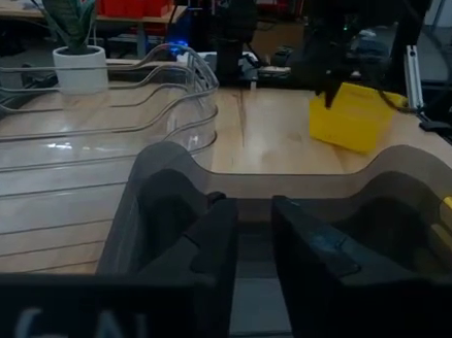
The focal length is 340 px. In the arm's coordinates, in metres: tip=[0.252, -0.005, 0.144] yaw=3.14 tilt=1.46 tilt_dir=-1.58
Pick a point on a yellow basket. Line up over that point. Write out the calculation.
Yellow basket: pixel (349, 126)
Where the gripper would land: below the picture
Error right in the picture ≈ 0.179 m
Error up in the picture ≈ 0.392 m
Picture right, in the arm's axes = (cos(yaw), sin(yaw)) = (cos(3.14), sin(3.14)) = (-1.000, 0.002)
Picture up, in the arm's axes = (-sin(yaw), cos(yaw)) = (-0.002, -1.000)
Move = error right × picture right + error up × picture up = 0.179 × (-1.000, 0.002) + 0.392 × (-0.002, -1.000) = (-0.180, -0.392) m
Target = tip + move = (0.252, -0.005) + (-0.180, -0.392) = (0.072, -0.397) m
Length of the move = √((-0.180)² + (-0.392)²) = 0.431 m
Lined up already (within 0.02 m)? 0.431 ≥ 0.02, so no
